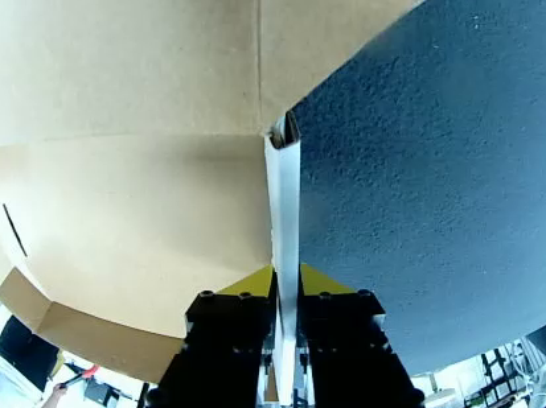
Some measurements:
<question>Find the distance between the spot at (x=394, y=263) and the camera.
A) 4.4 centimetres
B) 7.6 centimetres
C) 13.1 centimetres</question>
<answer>C) 13.1 centimetres</answer>
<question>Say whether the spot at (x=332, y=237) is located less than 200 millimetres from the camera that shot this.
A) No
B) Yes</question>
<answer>B) Yes</answer>
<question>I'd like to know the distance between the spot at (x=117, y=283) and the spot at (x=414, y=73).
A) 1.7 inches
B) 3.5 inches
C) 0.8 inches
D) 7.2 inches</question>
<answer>D) 7.2 inches</answer>
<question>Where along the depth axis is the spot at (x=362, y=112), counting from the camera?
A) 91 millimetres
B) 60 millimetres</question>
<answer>A) 91 millimetres</answer>
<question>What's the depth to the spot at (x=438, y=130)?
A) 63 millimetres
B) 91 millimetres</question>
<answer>B) 91 millimetres</answer>
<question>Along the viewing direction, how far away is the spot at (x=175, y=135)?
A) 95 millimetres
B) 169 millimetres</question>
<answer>A) 95 millimetres</answer>
